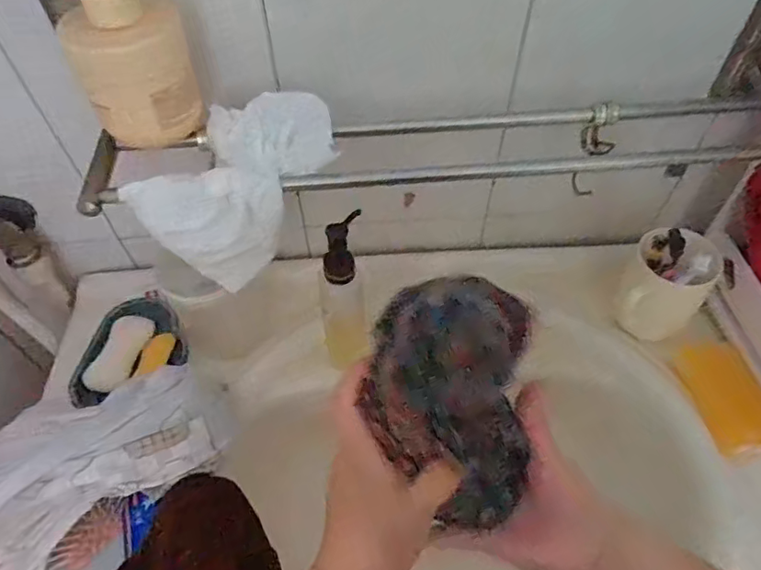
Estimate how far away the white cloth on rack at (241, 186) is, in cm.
43.5
